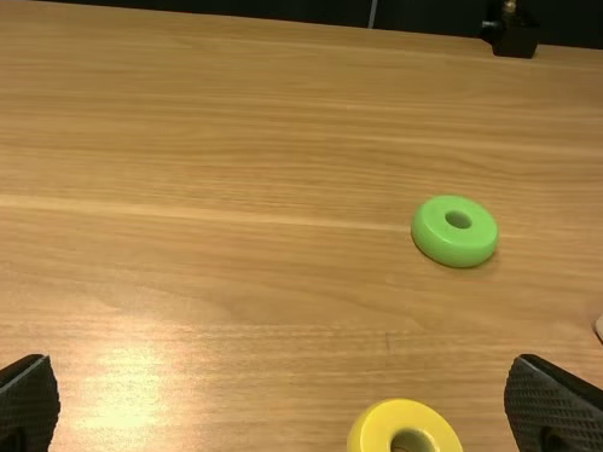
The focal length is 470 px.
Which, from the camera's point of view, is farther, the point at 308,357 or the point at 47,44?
the point at 47,44

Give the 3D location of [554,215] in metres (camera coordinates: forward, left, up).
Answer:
(0.348, -0.181, 0.007)

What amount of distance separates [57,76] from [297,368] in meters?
0.355

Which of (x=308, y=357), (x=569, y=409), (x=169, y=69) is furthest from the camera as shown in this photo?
(x=169, y=69)

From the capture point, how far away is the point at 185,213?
0.306 metres

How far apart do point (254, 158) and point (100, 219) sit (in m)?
0.122

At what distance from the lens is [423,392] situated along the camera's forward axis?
234mm

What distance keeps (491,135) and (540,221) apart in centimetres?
11.0

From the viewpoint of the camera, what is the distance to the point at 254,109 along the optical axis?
1.351 feet

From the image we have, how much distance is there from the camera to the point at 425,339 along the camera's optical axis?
257mm

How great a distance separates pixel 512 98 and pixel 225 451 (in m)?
0.430

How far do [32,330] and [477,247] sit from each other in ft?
0.825

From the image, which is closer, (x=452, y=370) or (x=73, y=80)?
(x=452, y=370)

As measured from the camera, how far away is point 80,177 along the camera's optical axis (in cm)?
32.1

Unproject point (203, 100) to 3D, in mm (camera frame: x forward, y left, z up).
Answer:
(413, 87, 111)

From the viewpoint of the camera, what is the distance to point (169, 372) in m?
0.225

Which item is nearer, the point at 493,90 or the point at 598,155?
the point at 598,155

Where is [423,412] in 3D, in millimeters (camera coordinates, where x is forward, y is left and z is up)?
(205, -52, -80)

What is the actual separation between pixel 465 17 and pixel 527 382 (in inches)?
24.94

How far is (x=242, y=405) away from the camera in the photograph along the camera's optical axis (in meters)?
0.217

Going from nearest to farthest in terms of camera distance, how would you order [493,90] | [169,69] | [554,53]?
[169,69] < [493,90] < [554,53]

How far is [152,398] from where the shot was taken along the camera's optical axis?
0.214 metres

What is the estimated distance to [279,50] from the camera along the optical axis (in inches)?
19.92
